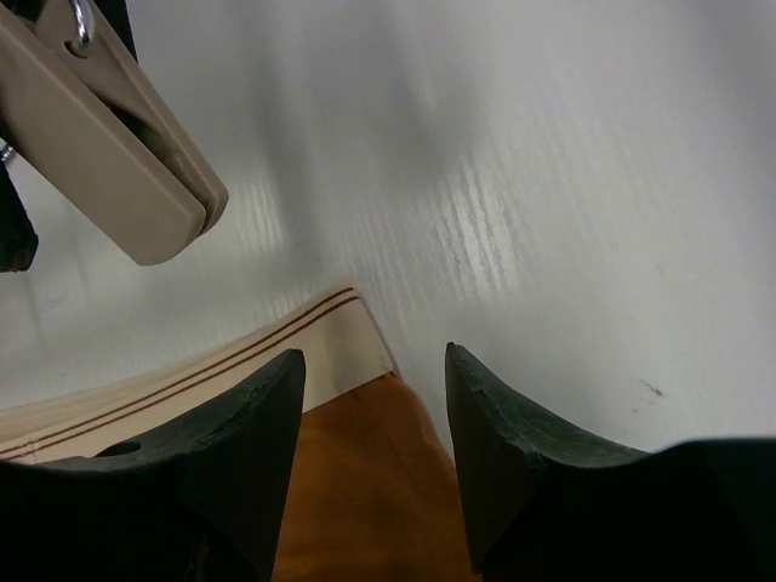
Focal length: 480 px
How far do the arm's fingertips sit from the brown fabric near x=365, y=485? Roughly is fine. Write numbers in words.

fifty-eight millimetres

